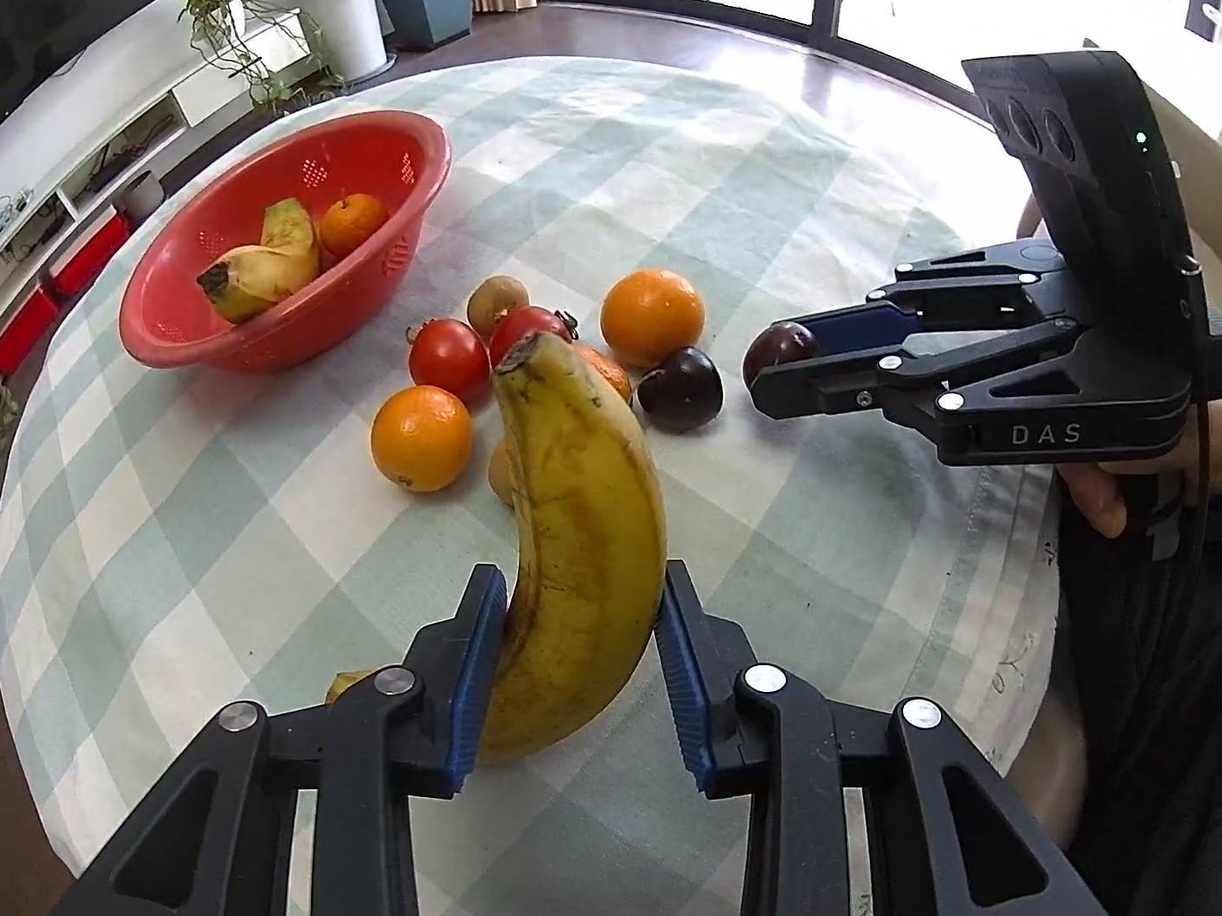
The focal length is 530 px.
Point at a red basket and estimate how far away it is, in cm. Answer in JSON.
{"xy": [190, 320], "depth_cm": 23.6}
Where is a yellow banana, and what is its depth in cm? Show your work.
Pixel: (578, 545)
Edge pixels: (518, 549), (666, 555)
Span in the image = sqrt((666 - 518)^2 + (555 - 549)^2) = 148 px
True span: about 2.9 cm
Depth = focal length * true span / span in the image = 530 * 2.9 / 148 = 10.4 cm
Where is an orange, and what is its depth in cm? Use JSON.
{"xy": [352, 222], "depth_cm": 24.8}
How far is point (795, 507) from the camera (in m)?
0.177
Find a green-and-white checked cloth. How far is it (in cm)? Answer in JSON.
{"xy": [767, 192], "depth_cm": 26.8}
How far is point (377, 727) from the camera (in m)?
0.064
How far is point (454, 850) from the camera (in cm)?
12.7
